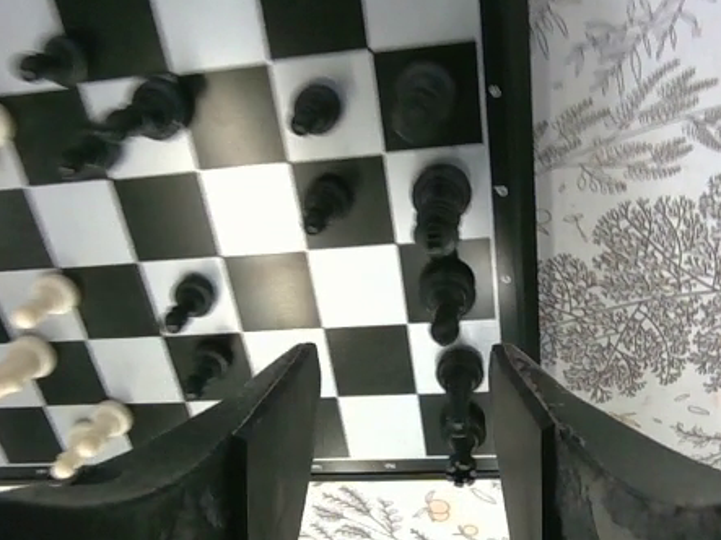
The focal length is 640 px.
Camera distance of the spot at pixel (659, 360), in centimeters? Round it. around 24 centimeters
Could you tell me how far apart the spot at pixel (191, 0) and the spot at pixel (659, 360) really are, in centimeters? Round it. around 21 centimeters
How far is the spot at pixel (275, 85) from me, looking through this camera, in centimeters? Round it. around 20 centimeters
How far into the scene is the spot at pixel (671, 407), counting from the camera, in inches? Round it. around 10 inches
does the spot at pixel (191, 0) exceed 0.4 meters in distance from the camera nope
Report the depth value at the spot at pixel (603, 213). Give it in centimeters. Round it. around 22 centimeters
